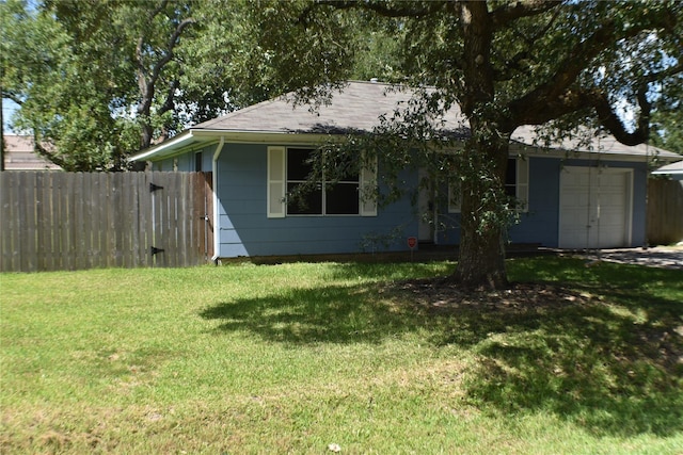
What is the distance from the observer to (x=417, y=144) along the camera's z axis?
714 cm

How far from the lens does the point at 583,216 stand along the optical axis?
15922mm

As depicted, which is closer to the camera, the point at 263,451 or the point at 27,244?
the point at 263,451

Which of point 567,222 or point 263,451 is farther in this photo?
point 567,222

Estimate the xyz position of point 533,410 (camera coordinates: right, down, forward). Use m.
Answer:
(1.66, 1.59, 4.71)

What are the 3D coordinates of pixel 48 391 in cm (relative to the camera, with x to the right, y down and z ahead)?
(-248, 139, 461)

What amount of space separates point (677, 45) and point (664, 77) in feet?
1.56

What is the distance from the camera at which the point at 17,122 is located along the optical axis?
19.6 m

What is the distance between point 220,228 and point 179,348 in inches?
228

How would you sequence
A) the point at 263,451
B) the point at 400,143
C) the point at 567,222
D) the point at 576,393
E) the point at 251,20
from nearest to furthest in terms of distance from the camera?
1. the point at 263,451
2. the point at 576,393
3. the point at 400,143
4. the point at 251,20
5. the point at 567,222

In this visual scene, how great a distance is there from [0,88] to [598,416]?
2128 centimetres

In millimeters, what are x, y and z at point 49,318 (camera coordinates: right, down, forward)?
(-3754, 1167, 7012)

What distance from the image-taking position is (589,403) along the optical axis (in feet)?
16.1

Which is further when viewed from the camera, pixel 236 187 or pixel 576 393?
pixel 236 187

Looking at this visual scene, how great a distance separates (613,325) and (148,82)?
2095cm

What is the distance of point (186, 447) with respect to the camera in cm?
388

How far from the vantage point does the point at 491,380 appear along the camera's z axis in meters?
5.18

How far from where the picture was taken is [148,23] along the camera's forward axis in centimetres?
2067

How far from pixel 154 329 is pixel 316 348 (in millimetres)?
2090

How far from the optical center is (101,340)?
6082 millimetres

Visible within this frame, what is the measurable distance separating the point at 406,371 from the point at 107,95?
21.0 m

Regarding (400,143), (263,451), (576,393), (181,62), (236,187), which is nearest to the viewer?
(263,451)

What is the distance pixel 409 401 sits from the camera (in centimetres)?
472
